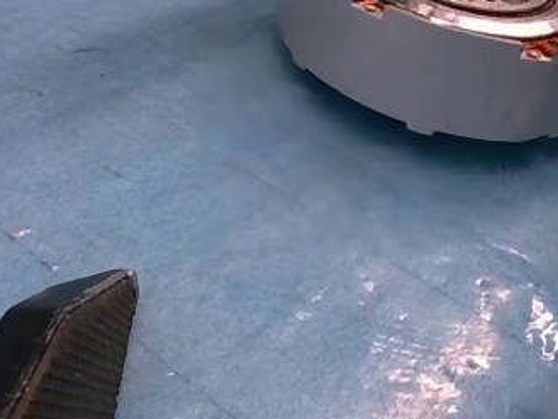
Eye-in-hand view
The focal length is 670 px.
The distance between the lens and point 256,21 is 190 millimetres.
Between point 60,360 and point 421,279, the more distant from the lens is point 421,279.
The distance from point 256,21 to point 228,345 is 111 millimetres.
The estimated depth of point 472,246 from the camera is 135 millimetres.
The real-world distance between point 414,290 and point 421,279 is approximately 4 millimetres.
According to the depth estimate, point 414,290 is 124 millimetres from the camera.
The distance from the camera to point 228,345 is 109 millimetres.
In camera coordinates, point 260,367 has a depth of 106 millimetres.
